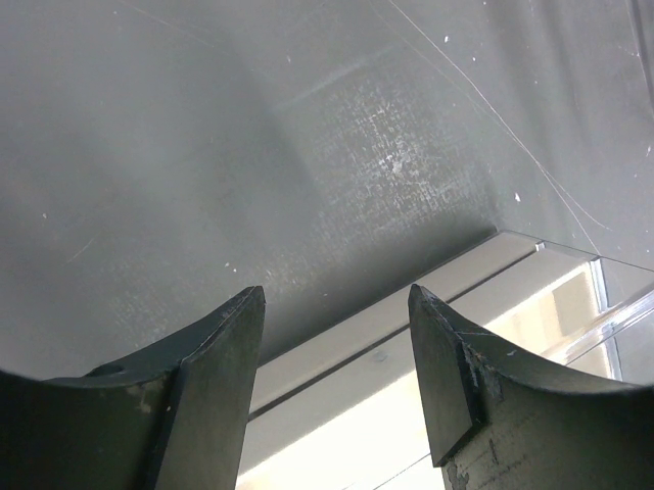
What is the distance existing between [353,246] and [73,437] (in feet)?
0.608

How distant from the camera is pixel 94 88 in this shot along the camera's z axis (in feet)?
0.566

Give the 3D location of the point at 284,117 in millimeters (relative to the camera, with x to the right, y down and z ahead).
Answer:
(-24, -64, 200)

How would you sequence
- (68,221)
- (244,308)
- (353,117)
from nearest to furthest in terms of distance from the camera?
1. (244,308)
2. (68,221)
3. (353,117)

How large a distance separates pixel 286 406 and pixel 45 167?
0.498ft

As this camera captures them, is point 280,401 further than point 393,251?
No

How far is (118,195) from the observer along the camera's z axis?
0.186m

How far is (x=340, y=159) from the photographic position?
0.700 feet

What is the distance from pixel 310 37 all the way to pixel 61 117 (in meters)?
0.118

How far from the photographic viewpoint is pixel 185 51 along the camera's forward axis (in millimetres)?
179

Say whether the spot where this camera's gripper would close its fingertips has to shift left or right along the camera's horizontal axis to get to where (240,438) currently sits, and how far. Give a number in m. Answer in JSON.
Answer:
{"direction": "left", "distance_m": 0.028}

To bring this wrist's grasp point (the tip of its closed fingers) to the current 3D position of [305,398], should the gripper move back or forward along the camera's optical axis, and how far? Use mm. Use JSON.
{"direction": "forward", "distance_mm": 35}

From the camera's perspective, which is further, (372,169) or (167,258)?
(372,169)

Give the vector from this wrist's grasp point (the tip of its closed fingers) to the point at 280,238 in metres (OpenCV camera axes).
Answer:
(-0.029, -0.023, 0.065)

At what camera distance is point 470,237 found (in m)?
0.250

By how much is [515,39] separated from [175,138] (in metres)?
0.195

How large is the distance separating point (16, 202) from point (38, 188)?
0.036 feet

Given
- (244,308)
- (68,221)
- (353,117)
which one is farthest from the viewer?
(353,117)

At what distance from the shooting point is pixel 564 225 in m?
0.270

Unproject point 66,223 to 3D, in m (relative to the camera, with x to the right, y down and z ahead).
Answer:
(-0.122, -0.010, 0.182)

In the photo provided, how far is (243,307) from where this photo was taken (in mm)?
120

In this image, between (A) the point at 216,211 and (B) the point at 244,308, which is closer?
(B) the point at 244,308

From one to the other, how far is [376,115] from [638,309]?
0.169m

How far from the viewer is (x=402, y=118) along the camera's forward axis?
0.218 m

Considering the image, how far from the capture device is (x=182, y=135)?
18.8 cm

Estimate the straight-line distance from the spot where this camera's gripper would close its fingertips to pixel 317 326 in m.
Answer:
0.089

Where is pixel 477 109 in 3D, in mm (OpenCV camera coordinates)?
(84, -79, 230)
